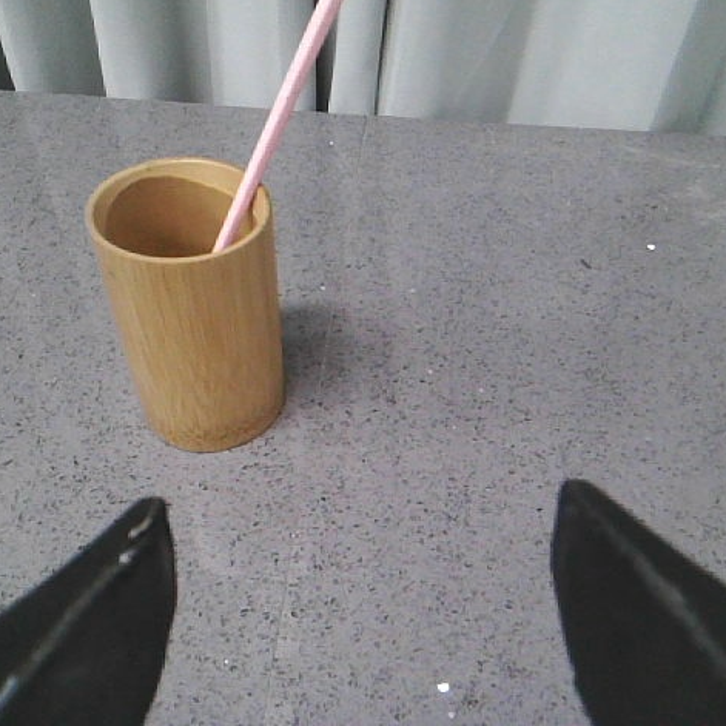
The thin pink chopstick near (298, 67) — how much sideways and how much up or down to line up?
left 2.9cm; up 6.5cm

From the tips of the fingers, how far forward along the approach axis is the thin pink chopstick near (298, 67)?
~24.0cm

